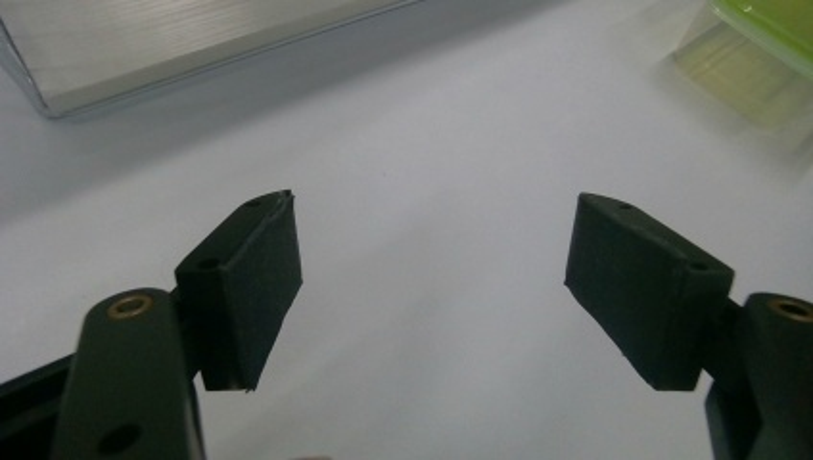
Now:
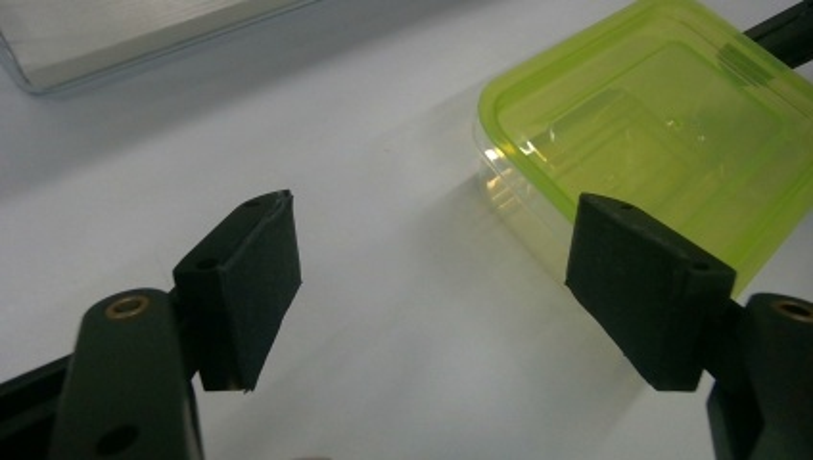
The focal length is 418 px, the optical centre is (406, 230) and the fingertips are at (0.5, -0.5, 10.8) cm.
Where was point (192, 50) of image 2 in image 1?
[204, 77]
